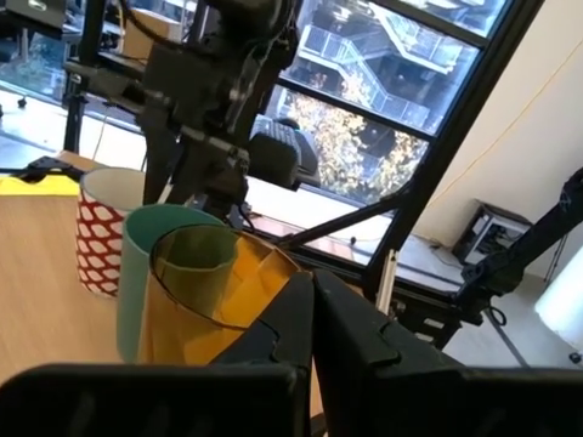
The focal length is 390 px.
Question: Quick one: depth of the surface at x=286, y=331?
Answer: Approx. 7.0 cm

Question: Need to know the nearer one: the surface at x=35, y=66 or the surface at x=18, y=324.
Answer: The surface at x=18, y=324

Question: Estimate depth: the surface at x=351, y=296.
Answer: Approx. 8.7 cm

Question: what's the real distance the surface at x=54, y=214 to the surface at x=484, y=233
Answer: Approx. 357.6 cm

